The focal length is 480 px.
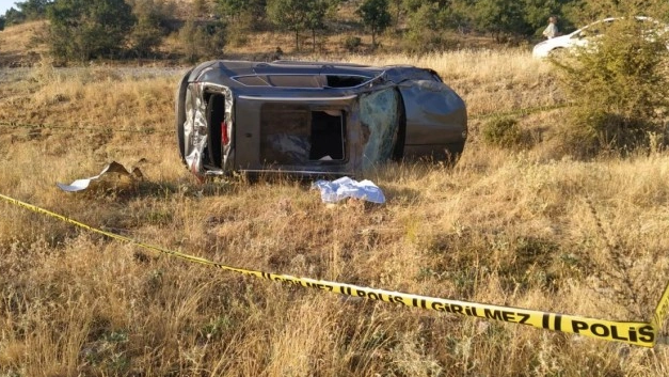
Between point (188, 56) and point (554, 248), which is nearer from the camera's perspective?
point (554, 248)

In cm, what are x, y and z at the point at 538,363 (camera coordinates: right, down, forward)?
(105, 90, 242)

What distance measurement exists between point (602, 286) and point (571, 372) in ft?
3.88

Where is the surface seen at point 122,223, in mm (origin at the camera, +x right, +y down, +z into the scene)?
(-2183, 363, 4904)

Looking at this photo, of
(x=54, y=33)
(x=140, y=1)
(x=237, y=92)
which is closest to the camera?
(x=237, y=92)

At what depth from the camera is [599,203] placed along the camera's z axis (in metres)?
5.01

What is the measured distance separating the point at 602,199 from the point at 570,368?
3565 mm

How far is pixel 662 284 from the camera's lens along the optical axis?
10.1 feet

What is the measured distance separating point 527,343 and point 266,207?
348 centimetres

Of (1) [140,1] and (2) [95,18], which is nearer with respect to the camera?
(2) [95,18]

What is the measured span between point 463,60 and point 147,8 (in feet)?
93.0

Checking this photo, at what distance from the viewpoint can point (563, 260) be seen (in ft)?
12.1

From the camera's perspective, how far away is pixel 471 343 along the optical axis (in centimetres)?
256

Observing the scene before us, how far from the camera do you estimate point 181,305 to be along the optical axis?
2.98 metres

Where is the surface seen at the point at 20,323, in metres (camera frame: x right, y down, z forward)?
(-1.82, 0.78, 2.76)

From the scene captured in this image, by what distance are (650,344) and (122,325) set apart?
9.04ft

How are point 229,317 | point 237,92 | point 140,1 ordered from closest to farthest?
point 229,317
point 237,92
point 140,1

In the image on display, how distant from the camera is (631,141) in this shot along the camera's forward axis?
888 centimetres

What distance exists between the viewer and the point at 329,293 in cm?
313

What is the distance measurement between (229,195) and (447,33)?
2645cm

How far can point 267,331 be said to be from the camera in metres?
2.81

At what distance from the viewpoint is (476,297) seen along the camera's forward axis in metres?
3.25

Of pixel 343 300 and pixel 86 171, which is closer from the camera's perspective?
pixel 343 300
